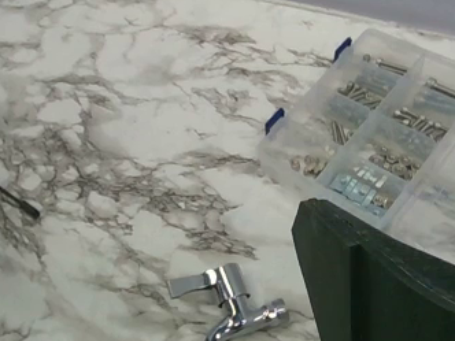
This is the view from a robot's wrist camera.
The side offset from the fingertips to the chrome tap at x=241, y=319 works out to 6.9 centimeters right.
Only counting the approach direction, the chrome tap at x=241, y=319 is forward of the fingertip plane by 9.0 centimeters.
